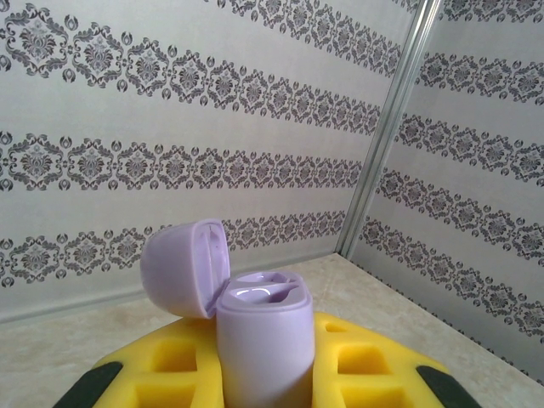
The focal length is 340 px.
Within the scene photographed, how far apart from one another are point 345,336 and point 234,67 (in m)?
0.503

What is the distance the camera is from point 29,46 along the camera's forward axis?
35.0 centimetres

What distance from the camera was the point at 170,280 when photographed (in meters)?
0.067

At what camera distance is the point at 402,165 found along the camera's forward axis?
2.598 ft

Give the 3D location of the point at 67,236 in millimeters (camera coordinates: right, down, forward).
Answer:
(-270, 41, 451)

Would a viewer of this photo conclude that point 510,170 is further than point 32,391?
Yes

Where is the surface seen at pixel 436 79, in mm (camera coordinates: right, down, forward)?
(372, -278, 723)

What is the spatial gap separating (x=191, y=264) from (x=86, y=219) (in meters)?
0.459

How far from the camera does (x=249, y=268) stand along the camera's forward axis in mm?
702

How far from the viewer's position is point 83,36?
1.235ft

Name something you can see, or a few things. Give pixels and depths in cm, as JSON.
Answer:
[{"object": "lilac round plastic charging case", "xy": [259, 340], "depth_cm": 6.1}]

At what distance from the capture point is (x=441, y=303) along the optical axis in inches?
29.01

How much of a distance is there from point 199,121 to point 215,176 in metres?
0.099

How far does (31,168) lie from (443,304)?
2.616ft

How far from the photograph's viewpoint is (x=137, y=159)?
47.2 centimetres

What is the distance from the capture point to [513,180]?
62.8 cm

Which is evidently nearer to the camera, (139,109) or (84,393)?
(84,393)

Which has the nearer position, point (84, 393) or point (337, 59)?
point (84, 393)
